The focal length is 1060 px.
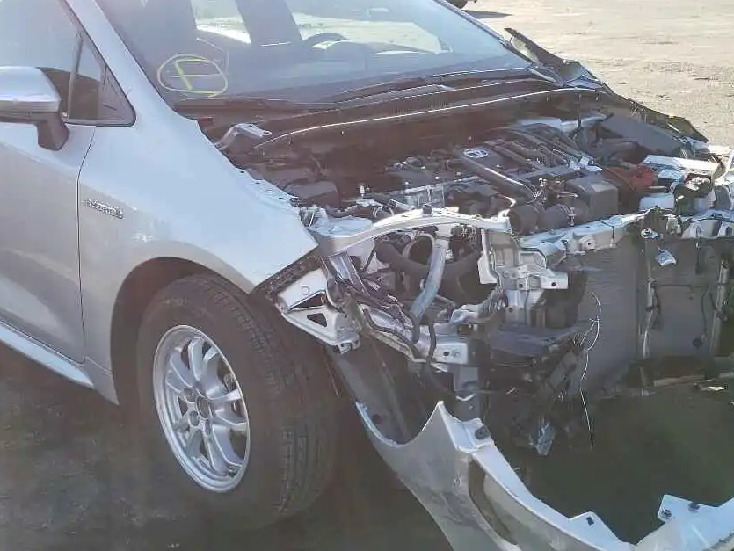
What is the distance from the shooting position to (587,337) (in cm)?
299

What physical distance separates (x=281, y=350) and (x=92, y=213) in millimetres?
844

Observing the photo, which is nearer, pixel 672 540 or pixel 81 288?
pixel 672 540

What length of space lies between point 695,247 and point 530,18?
1960 cm

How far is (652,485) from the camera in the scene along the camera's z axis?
3.43 m

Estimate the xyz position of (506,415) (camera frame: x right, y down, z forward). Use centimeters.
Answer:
(39, 39, 293)

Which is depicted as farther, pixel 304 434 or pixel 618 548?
pixel 304 434

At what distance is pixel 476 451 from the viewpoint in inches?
103

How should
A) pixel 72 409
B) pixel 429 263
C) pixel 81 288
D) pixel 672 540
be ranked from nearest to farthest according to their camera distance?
pixel 672 540, pixel 429 263, pixel 81 288, pixel 72 409

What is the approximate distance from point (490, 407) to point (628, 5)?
80.4 ft

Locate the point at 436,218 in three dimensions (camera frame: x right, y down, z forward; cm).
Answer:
(18, -15, 283)

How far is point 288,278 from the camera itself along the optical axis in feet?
9.66

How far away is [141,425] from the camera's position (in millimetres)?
3655

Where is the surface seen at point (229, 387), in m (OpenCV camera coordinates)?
(-0.43, 0.35, 3.29)

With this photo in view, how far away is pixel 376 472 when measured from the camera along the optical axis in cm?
365

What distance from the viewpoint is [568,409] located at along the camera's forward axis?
3.04 m

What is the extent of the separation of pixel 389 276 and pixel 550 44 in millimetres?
14111

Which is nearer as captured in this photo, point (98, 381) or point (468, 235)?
point (468, 235)

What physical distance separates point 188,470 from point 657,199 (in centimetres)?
171

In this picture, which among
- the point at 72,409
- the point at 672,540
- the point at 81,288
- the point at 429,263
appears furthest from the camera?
the point at 72,409

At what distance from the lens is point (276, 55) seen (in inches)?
154

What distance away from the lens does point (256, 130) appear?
3.25 m

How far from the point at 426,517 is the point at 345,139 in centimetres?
125
